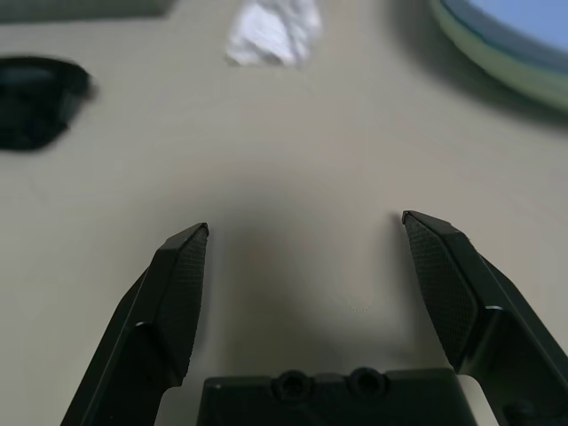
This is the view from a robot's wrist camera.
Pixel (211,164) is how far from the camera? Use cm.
Looks like 18.5cm.
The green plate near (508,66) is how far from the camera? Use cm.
Looks like 15.8cm.
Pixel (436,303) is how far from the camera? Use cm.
Looks like 10.1cm.
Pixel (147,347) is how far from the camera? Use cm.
Looks like 8.2cm.
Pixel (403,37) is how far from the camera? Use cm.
Looks like 20.6cm.
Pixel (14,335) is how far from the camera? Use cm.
Looks like 16.1cm.
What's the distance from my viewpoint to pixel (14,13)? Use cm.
25.5cm from the camera.
